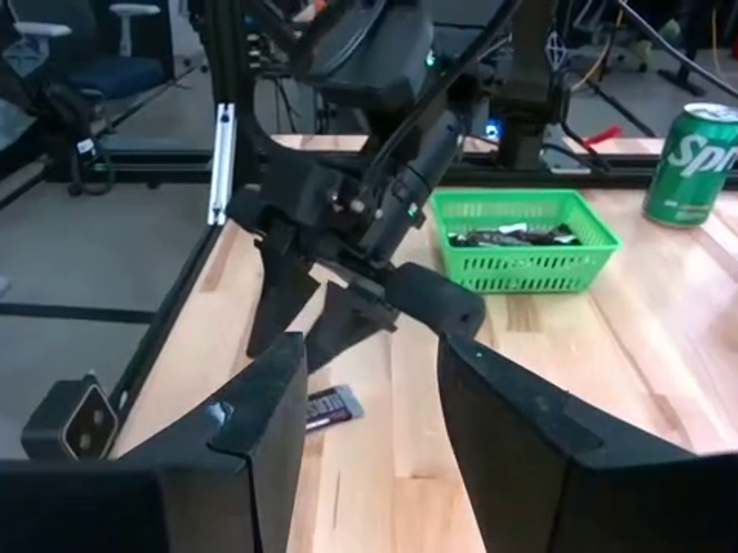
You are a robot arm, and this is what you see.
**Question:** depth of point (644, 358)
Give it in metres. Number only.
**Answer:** 0.404

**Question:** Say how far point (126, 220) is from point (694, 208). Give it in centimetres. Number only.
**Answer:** 219.5

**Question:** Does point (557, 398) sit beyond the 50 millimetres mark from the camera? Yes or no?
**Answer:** Yes.

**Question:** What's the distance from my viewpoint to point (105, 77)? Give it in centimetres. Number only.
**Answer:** 231.8

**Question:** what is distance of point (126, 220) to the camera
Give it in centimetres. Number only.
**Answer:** 219.6

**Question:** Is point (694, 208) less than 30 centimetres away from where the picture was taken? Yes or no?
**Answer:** No.

